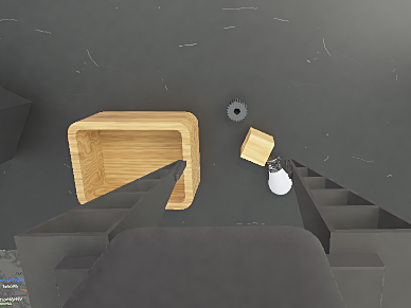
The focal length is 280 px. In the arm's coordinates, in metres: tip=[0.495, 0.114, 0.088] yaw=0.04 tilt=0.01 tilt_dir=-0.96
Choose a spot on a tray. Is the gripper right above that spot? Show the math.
Tray: pixel (134, 151)
Going straight down, the gripper lands at: (239, 119)
Gap right in the image ≈ -0.116 m
Gap up in the image ≈ -0.036 m
Image right, in the arm's axes = (cos(yaw), sin(yaw)) = (cos(0.04), sin(0.04)) = (0.999, 0.040)
Image up, in the arm's axes = (-sin(yaw), cos(yaw)) = (-0.040, 0.999)
Move = gap right × image right + gap up × image up = -0.116 × (0.999, 0.040) + (-0.036) × (-0.040, 0.999) = (-0.114, -0.041) m
Target = tip + move = (0.495, 0.114) + (-0.114, -0.041) = (0.381, 0.073) m
Distance to move = √((-0.114)² + (-0.041)²) = 0.121 m
Lined up (within 0.02 m)? 0.121 ≥ 0.02, so no
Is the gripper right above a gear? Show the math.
Gear: pixel (236, 113)
Going straight down, the gripper lands at: (239, 119)
Gap right in the image ≈ -0.003 m
Gap up in the image ≈ 0.005 m
Image right, in the arm's axes = (cos(yaw), sin(yaw)) = (cos(0.04), sin(0.04)) = (0.999, 0.040)
Image up, in the arm's axes = (-sin(yaw), cos(yaw)) = (-0.040, 0.999)
Move = gap right × image right + gap up × image up = -0.003 × (0.999, 0.040) + 0.005 × (-0.040, 0.999) = (-0.003, 0.005) m
Target = tip + move = (0.495, 0.114) + (-0.003, 0.005) = (0.492, 0.119) m
Distance to move = √((-0.003)² + 0.005²) = 0.006 m
Lined up (within 0.02 m)? 0.006 < 0.02, so yes
